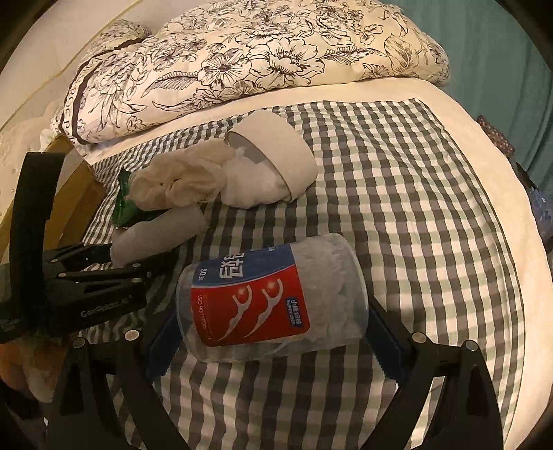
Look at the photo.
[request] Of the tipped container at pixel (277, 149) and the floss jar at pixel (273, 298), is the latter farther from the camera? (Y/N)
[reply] N
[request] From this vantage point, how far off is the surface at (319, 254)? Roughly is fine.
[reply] about 4 in
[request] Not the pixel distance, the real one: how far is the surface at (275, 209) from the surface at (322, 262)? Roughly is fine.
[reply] about 4 in
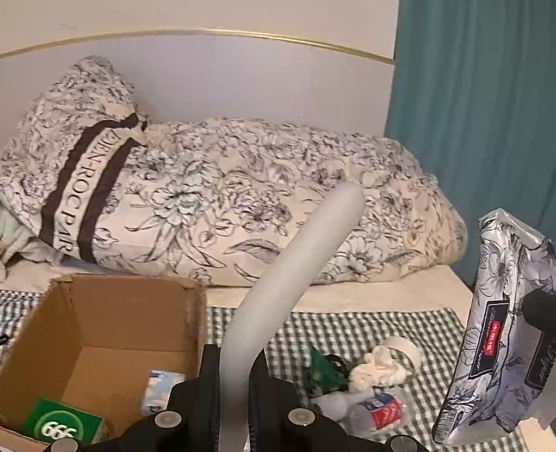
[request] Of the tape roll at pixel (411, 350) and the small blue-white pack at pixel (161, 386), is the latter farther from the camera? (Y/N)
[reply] N
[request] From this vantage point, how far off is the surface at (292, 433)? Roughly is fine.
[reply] about 3 in
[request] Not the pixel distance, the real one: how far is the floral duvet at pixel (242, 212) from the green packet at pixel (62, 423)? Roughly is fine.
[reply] about 20 in
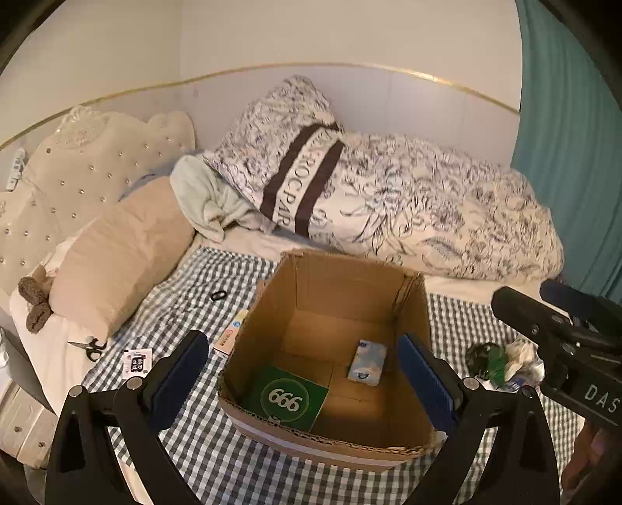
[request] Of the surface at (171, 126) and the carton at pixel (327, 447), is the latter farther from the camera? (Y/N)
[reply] N
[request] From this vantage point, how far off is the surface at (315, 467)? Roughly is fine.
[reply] about 10 in
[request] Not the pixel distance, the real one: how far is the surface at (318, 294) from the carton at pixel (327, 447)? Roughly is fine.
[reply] about 11 in
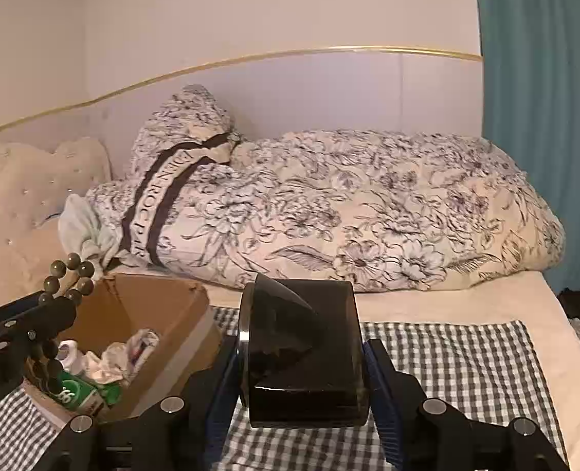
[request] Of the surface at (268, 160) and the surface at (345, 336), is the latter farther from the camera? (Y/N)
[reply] N
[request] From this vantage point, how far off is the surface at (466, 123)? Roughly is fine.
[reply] about 42 in
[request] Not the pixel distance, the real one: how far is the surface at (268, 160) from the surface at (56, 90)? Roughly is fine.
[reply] about 60 in
